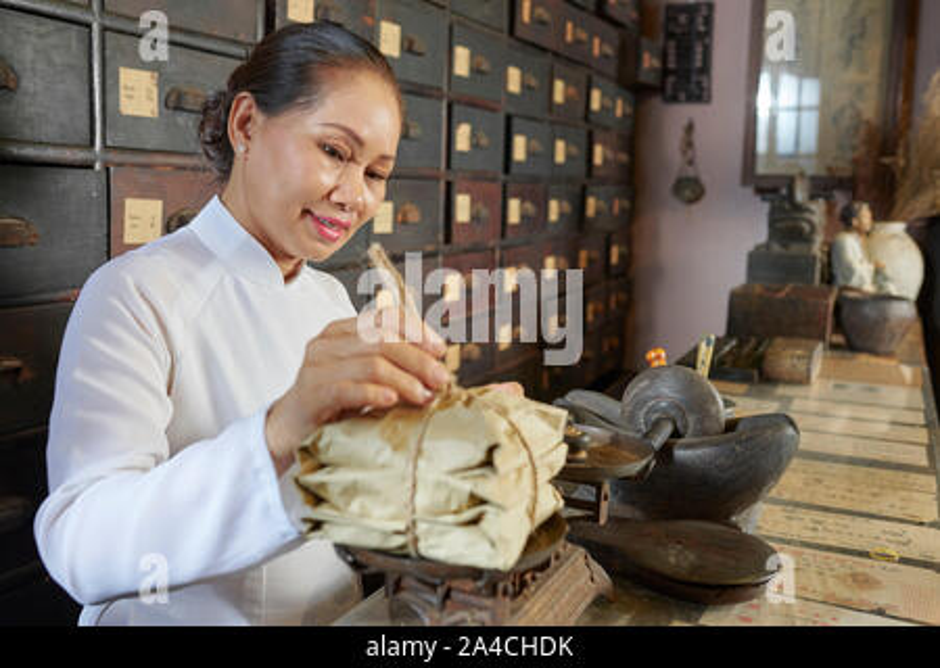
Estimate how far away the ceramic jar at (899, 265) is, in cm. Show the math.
Endpoints: (895, 221), (912, 301)
True size: about 36.9 cm
Size in pixels = sqrt((912 - 895)^2 + (301 - 221)^2) = 82 px
Focal length: about 880 px
Depth = focal length * true size / size in pixels = 880 * 36.9 / 82 = 396.0 cm
